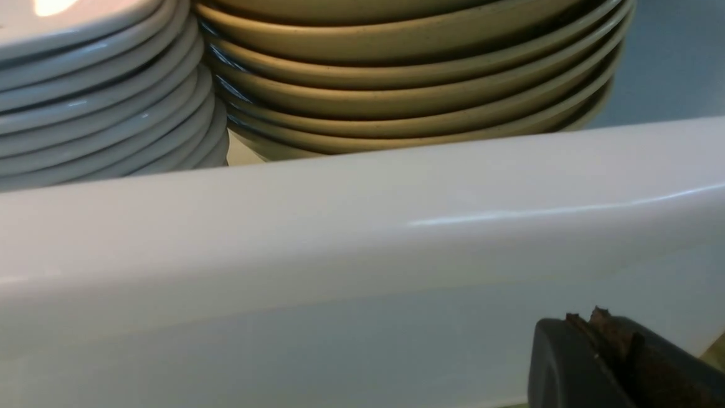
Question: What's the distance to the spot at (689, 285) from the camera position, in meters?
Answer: Roughly 0.19 metres.

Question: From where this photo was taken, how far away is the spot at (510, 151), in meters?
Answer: Roughly 0.13 metres.

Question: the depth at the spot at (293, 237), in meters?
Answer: Roughly 0.11 metres.

